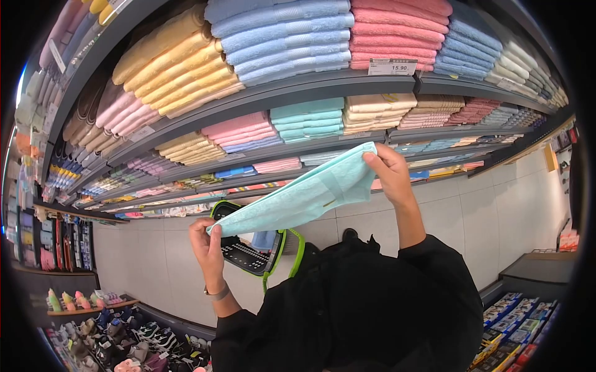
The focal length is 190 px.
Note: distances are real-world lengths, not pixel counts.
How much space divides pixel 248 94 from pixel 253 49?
0.364 feet

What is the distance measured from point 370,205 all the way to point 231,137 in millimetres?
1212

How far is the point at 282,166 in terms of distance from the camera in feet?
2.639

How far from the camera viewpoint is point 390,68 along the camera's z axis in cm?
26.4

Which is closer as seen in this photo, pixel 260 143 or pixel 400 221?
pixel 400 221

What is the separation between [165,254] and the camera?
153.3 cm

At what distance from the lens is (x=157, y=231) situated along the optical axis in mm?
1592

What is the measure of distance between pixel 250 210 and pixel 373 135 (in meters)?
0.432

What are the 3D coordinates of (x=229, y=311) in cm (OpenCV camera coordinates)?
(-14.2, 29.0, 34.9)

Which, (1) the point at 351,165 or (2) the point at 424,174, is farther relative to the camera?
(2) the point at 424,174

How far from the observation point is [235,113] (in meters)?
0.393

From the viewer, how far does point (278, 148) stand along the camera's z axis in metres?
0.616

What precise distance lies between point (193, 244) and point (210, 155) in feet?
1.144

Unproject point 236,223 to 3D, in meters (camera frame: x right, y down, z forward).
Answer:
(-0.108, 0.076, 0.355)

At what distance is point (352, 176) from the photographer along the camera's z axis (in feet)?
1.025

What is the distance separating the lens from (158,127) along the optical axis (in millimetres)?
362

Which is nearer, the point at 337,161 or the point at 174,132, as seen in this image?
the point at 337,161

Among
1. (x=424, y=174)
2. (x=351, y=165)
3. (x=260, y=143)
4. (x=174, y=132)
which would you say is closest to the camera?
(x=351, y=165)

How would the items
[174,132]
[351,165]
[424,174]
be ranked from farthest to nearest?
[424,174] → [174,132] → [351,165]

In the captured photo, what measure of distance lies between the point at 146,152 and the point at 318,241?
128.7 cm

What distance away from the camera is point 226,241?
140.8 cm

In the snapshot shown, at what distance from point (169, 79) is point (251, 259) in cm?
116.7

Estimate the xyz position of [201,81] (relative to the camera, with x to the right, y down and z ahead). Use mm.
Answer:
(-161, -184, 275)
